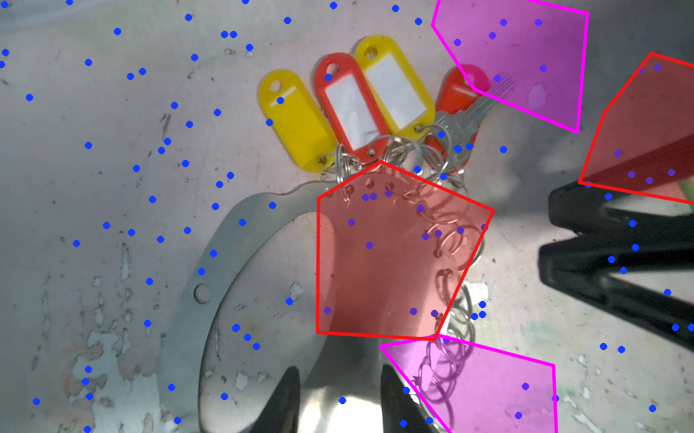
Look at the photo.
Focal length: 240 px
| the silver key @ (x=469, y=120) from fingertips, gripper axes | 6 centimetres right; 8 centimetres up; 6 centimetres forward |
